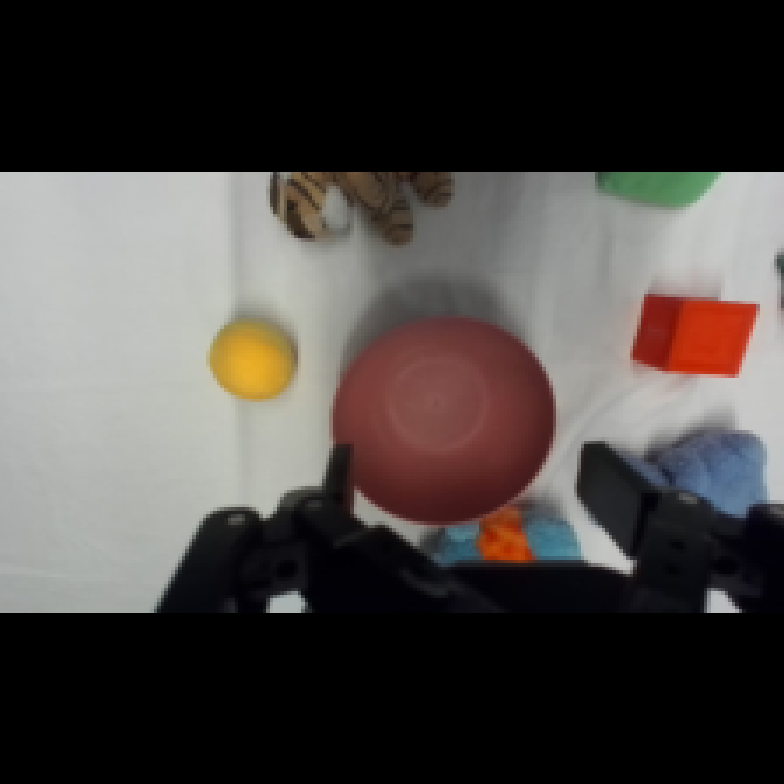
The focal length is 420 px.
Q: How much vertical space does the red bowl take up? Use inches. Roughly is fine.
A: 2 inches.
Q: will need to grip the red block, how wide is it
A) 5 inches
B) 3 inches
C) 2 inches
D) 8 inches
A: C
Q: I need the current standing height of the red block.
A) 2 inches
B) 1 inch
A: A
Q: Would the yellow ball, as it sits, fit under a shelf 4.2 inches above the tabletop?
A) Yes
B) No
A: A
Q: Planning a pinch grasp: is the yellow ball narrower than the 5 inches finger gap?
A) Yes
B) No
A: A
